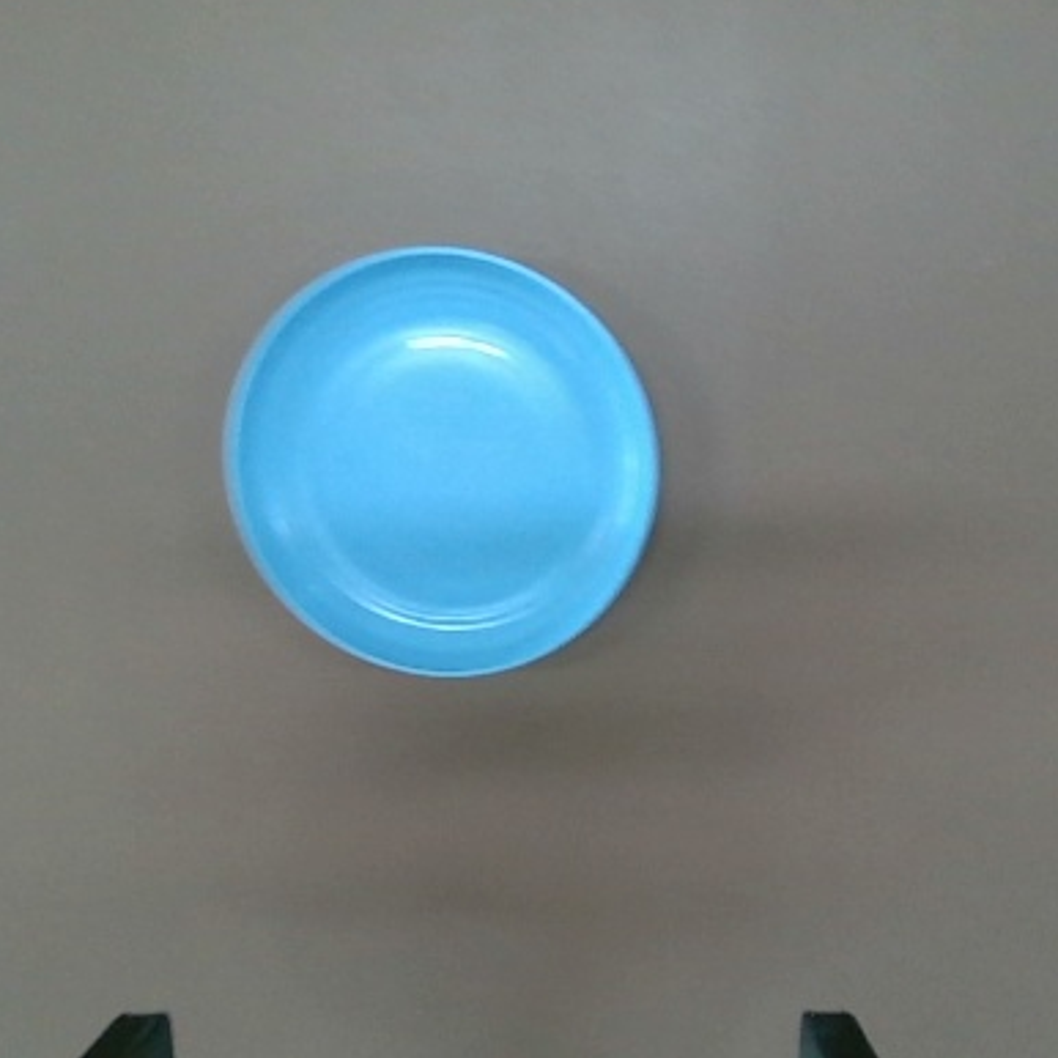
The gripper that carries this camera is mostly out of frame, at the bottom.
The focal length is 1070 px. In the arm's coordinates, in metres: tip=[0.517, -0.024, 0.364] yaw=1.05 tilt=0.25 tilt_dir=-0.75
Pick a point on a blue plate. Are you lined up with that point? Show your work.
Blue plate: at (442, 445)
Where the gripper would land: (576, 514)
Error right in the picture ~ -0.063 m
Error up in the picture ~ 0.033 m
Picture right, in the arm's axes = (cos(yaw), sin(yaw)) = (cos(1.05), sin(1.05)) = (0.498, 0.867)
Picture up, in the arm's axes = (-sin(yaw), cos(yaw)) = (-0.867, 0.498)
Move = error right * picture right + error up * picture up = -0.063 * (0.498, 0.867) + 0.033 * (-0.867, 0.498) = (-0.060, -0.038) m
New position = tip + move = (0.517, -0.024) + (-0.060, -0.038) = (0.457, -0.062) m
Distance to move = sqrt((-0.060)**2 + (-0.038)**2) = 0.071 m
Lined up (within 0.02 m)? 0.071 >= 0.02, so no
